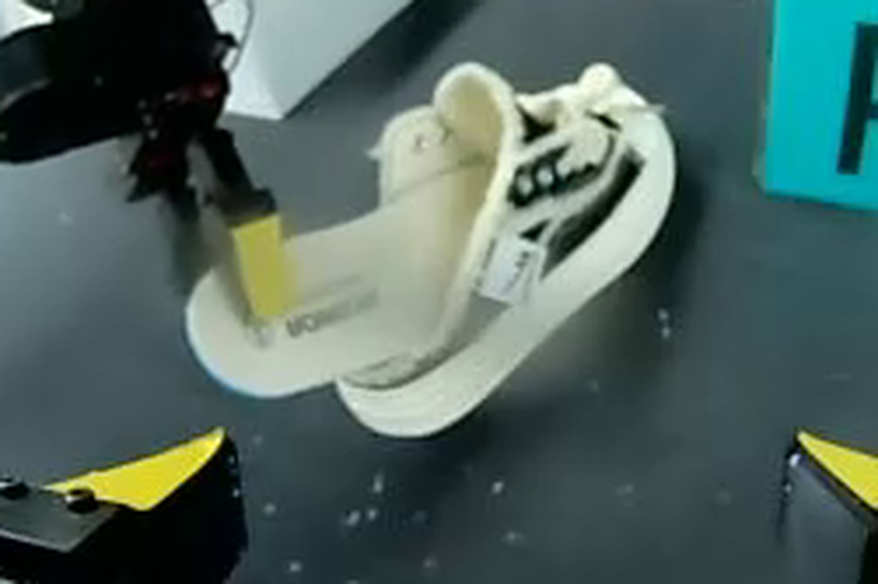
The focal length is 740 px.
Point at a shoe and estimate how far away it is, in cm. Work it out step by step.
Location: (533, 201)
Opposite edges: (385, 132), (560, 323)
Span in pixels = sqrt((560 - 385)^2 + (323 - 132)^2) = 259 px
True span ≈ 13.6 cm
Distance from the camera = focal length * true span / span in pixels = 740 * 13.6 / 259 = 38.9 cm
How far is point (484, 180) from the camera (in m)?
0.38
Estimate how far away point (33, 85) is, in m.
0.24
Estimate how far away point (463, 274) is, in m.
0.34
